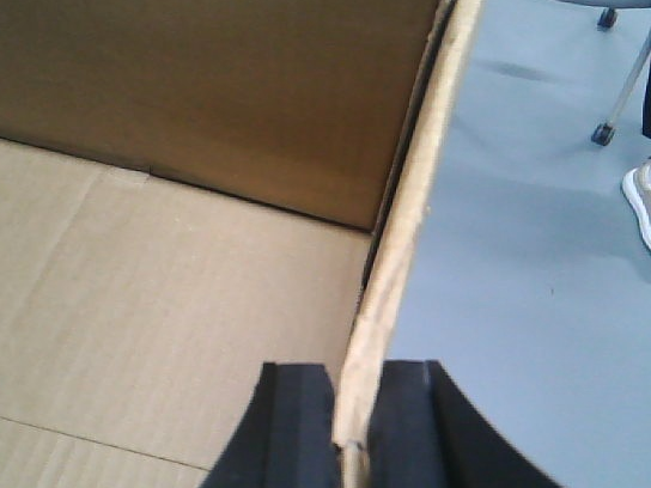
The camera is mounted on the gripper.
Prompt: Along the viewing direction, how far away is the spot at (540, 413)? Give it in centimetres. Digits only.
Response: 102.6

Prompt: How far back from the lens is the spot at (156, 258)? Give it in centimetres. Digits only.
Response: 31.9

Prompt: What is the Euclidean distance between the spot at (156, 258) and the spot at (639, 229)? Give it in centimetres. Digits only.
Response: 99.1

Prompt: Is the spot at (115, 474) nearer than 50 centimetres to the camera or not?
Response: Yes.

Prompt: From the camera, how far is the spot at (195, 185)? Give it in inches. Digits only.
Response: 13.5

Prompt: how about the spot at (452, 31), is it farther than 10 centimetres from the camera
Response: Yes.

